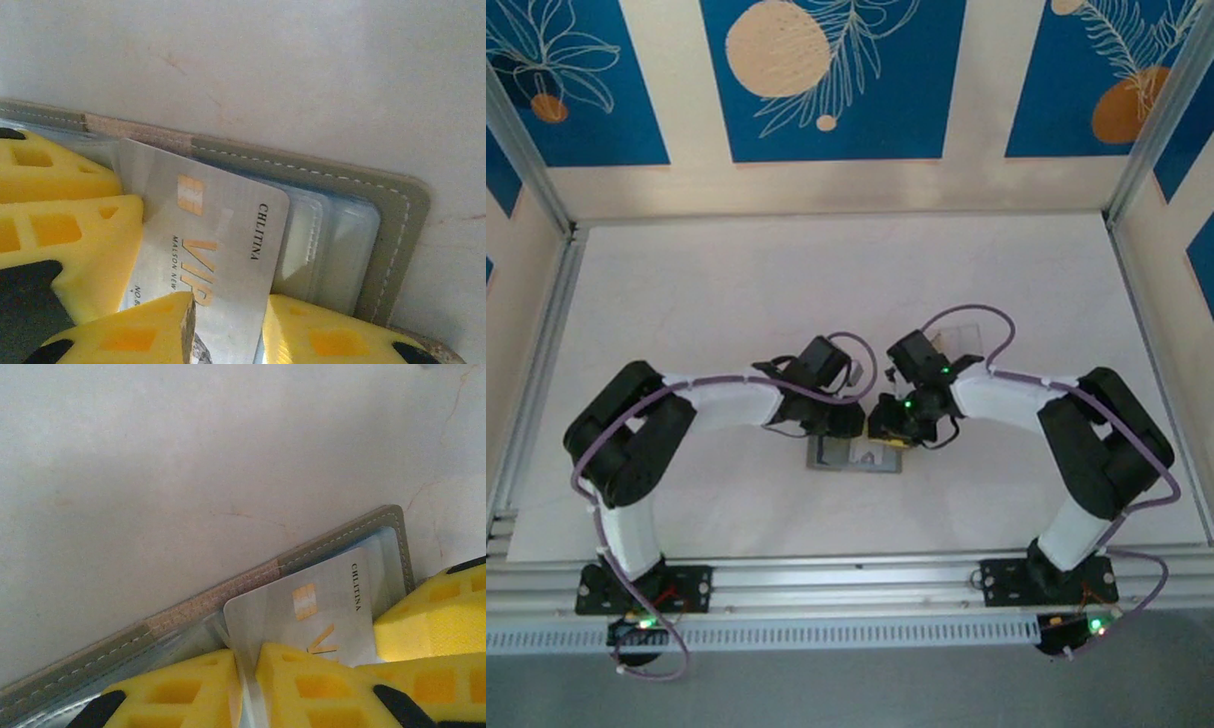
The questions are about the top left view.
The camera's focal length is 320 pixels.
Please tell me how far I should go up or down in the gripper's frame to center on the silver card seen at (212, 243). Use cm.
=> 1.6 up
Sideways distance, fingertips to the silver card seen at (212, 243), in cm?
=> 0.5 left
The silver card seen at (212, 243) — how far ahead of the fingertips along the approach axis, in cm? Just the number.
=> 1.0
